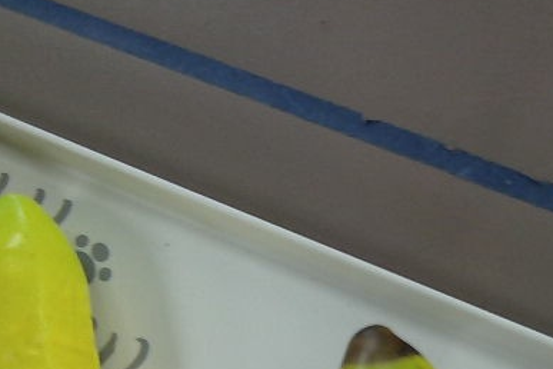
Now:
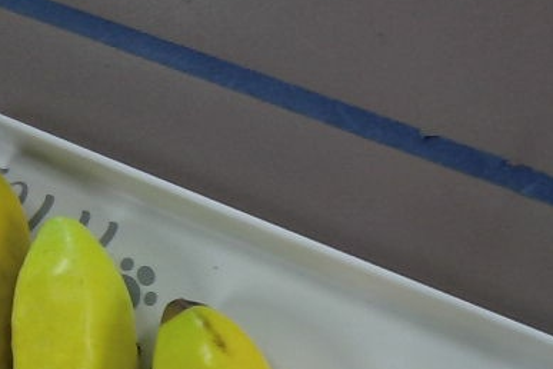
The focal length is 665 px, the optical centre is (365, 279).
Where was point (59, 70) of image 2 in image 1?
[13, 51]
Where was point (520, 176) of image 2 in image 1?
[458, 159]
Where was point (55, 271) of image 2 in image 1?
[7, 246]
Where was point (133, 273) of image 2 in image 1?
[88, 250]
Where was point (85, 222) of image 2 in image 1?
[39, 200]
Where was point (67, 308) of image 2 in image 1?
[21, 282]
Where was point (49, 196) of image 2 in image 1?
[4, 174]
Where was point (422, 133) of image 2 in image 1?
[366, 117]
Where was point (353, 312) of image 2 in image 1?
[299, 287]
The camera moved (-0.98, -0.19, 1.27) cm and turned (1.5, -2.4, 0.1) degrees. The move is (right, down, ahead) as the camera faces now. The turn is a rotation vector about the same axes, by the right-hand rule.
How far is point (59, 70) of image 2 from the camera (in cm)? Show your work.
Match in image 1: (13, 51)
Lens distortion: small
With the camera's turn undone = (13, 51) rotated by (-1.5, 2.4, -0.1) degrees = (50, 75)
Disparity in x = 50 − 59 = -9 px, too small to triangulate
Depth ≈ 26.0 cm
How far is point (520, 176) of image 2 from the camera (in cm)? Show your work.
Match in image 1: (458, 159)
Lens distortion: small
With the camera's turn undone = (458, 159) rotated by (-1.5, 2.4, -0.1) degrees = (486, 176)
Disparity in x = 486 − 520 = -34 px
Pixels from centre = 486 − 365 = 121 px
Depth = (focal length × move right − pixels from centre × move ahead) / disparity = (665 × (-0.98) − 121 × 1.27) / (-34) = (-651.7 − 153.67) / (-34) = -805.37 / (-34) = 23.7 cm
